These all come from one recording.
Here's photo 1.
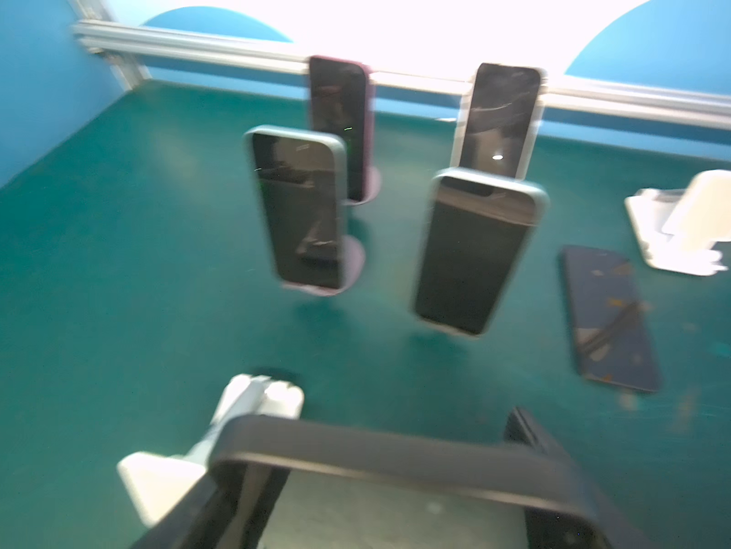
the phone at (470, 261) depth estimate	232 mm
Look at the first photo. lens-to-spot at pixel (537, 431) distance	83 mm
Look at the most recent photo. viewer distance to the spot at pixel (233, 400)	276 mm
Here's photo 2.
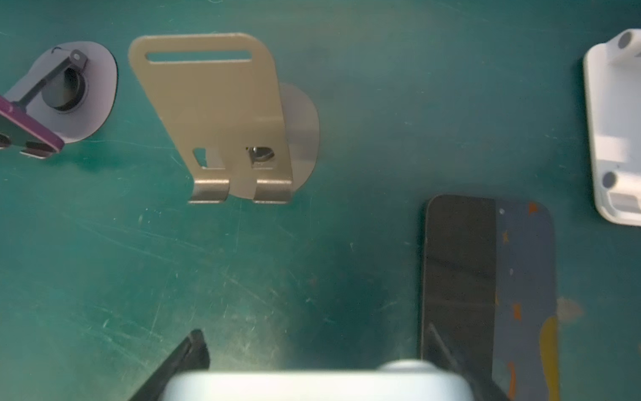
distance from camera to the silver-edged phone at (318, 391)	61 mm
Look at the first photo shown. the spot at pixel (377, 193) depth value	420 mm
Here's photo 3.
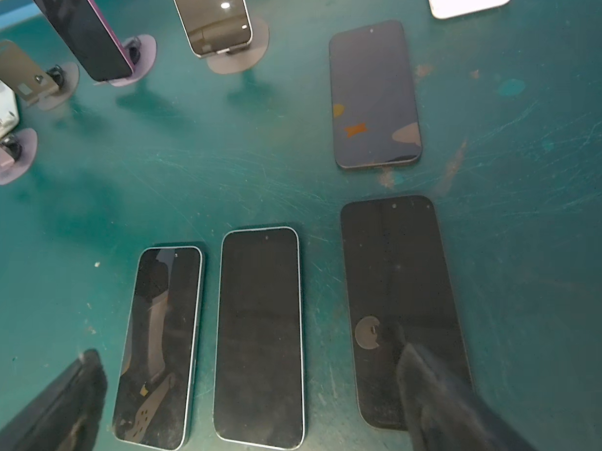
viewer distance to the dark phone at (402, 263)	264 mm
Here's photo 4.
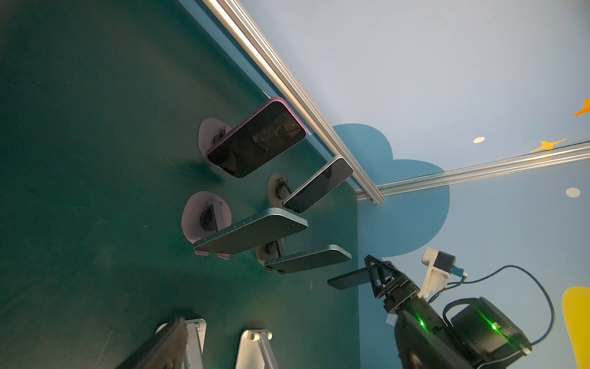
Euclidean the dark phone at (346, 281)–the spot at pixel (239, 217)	258 mm
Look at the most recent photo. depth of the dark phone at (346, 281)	440 mm
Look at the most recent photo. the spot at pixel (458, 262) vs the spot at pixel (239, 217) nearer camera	The spot at pixel (239, 217)
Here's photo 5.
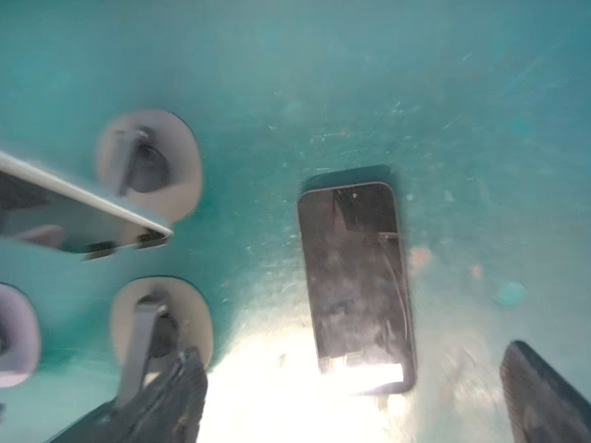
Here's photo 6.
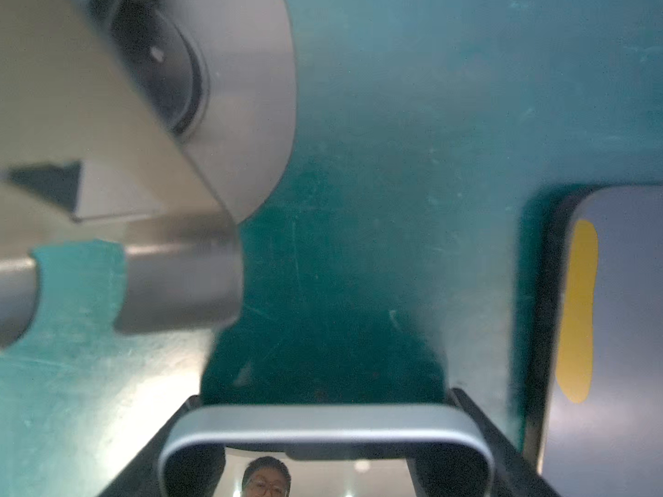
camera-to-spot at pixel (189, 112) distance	79 mm
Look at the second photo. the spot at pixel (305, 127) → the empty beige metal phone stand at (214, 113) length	87 mm
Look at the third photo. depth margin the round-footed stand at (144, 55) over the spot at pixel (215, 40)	87 mm
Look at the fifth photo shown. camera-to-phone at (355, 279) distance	247 mm
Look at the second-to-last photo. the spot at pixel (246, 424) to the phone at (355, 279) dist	143 mm
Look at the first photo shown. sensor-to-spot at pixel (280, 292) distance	346 mm
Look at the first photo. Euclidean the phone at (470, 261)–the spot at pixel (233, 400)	225 mm
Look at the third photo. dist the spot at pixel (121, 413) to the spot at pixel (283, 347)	153 mm
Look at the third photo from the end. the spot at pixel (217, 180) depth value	347 mm
